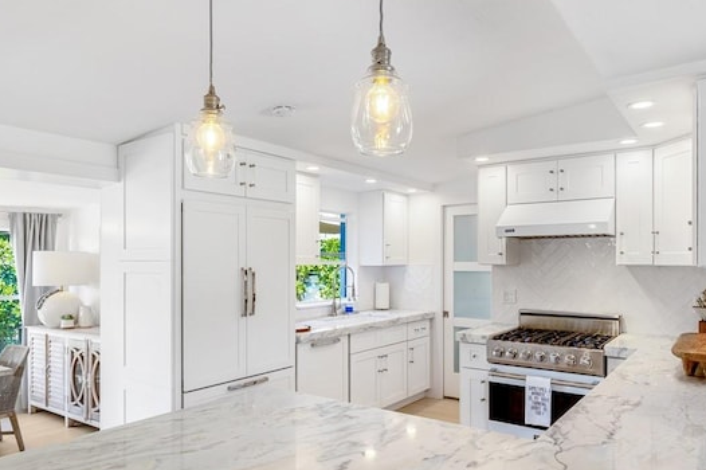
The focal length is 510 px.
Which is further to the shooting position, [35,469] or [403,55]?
[403,55]

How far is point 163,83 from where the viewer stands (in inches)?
105

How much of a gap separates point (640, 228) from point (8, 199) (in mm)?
5621

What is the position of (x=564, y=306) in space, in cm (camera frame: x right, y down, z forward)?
(168, 57, 394)

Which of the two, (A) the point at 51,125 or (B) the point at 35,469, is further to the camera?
(A) the point at 51,125

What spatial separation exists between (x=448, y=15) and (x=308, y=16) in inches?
23.7

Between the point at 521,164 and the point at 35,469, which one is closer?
the point at 35,469

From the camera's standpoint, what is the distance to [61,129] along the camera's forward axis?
303 cm

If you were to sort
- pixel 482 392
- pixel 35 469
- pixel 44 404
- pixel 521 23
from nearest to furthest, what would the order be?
pixel 35 469, pixel 521 23, pixel 482 392, pixel 44 404

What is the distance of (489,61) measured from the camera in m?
2.67

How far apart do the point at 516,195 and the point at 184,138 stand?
7.87ft

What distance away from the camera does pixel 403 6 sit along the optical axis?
7.04 ft

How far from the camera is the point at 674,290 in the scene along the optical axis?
346cm

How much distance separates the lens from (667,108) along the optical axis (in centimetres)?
242

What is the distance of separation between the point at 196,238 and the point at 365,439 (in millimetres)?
2085

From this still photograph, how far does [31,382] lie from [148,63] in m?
4.36

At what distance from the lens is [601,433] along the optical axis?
1520 millimetres

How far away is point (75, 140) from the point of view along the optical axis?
319 centimetres

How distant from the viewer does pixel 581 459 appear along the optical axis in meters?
1.29

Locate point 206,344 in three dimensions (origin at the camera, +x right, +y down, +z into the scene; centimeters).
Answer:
(-90, 68, 317)

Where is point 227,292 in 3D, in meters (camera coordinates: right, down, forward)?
(-0.80, 0.37, 3.32)

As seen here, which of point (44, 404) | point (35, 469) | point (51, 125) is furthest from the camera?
point (44, 404)

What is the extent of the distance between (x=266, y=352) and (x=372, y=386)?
1.42 meters
